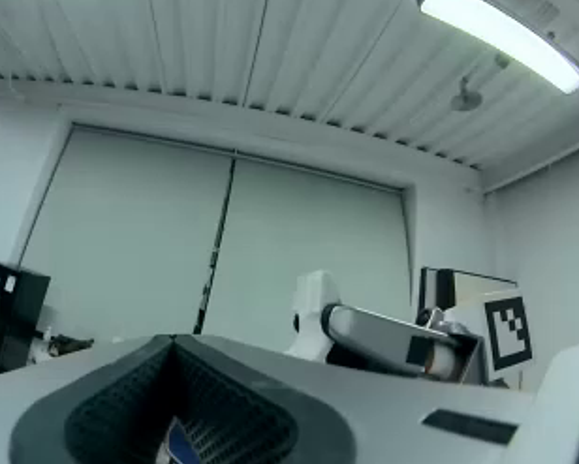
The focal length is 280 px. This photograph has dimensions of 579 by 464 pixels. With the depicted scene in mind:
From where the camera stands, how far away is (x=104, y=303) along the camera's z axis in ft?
6.990

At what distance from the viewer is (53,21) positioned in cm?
132.5

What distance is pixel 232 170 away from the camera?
9.133 ft

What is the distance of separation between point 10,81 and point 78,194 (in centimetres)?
164.5

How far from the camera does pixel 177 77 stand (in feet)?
7.143

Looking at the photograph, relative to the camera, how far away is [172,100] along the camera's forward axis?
240.3cm

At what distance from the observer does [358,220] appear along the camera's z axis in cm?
308.7

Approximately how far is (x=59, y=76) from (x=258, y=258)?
2.802 m

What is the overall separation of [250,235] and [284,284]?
549 millimetres

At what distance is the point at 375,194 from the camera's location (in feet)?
10.586

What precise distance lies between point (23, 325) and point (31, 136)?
1987 millimetres

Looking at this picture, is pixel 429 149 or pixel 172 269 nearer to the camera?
pixel 172 269

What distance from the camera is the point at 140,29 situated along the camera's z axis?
1.591 m

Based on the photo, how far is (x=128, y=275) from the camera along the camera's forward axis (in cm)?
225.5

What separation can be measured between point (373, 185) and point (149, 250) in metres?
2.419

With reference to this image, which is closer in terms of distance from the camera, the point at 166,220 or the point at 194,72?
the point at 194,72

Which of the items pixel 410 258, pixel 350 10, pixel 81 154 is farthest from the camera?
pixel 410 258

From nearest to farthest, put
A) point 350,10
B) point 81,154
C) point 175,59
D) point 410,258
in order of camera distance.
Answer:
point 350,10, point 175,59, point 81,154, point 410,258

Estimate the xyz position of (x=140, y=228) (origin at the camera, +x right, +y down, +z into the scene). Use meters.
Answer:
(-1.349, -0.014, 2.367)

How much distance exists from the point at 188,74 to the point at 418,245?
273.7 centimetres

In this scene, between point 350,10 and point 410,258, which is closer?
point 350,10

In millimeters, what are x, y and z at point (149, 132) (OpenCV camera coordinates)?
(-1356, -1018, 2501)

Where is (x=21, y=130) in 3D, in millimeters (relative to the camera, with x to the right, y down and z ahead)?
(-2717, -1067, 1941)
